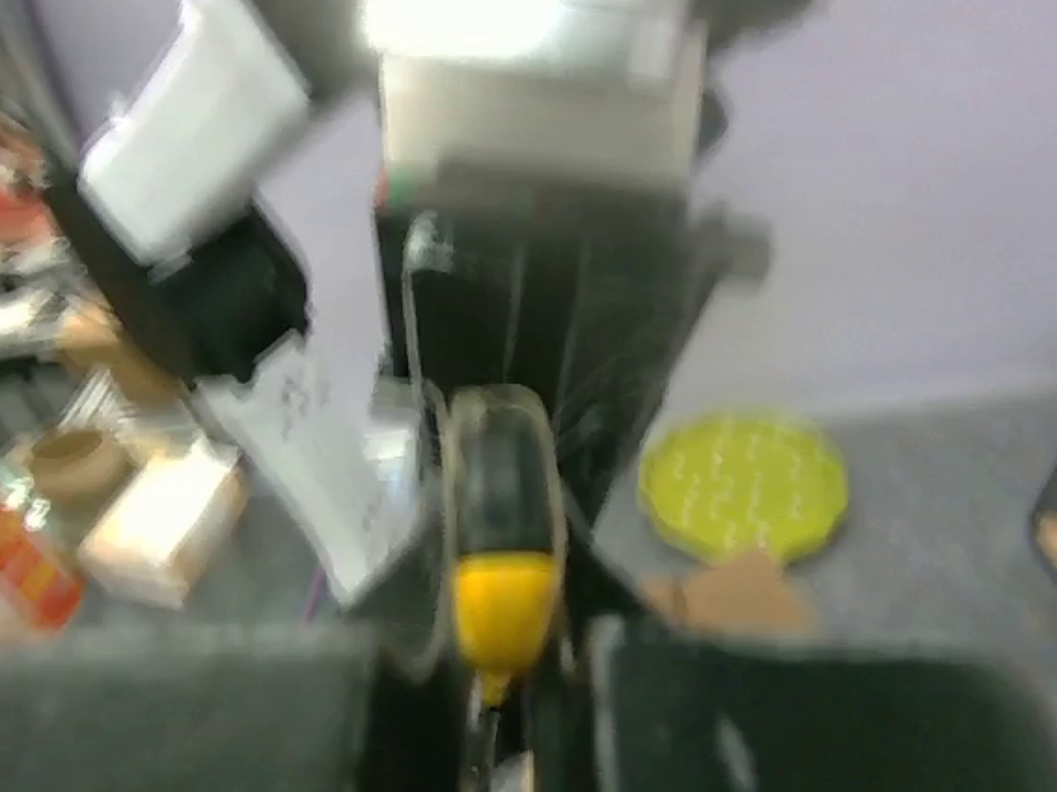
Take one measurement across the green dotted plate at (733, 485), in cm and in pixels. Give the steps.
Actual size ~ 19.2 cm
Edges: (640, 488), (847, 488)
Size in pixels = 847 - 640 = 207 px
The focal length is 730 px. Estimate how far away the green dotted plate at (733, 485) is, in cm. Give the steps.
Distance from the camera = focal length * actual size / size in pixels = 730 * 19.2 / 207 = 67.7 cm
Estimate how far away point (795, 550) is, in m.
0.648
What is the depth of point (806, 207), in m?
0.706
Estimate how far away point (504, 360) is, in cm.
14.2
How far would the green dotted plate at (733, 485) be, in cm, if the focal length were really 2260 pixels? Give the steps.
Distance from the camera = focal length * actual size / size in pixels = 2260 * 19.2 / 207 = 209.6 cm
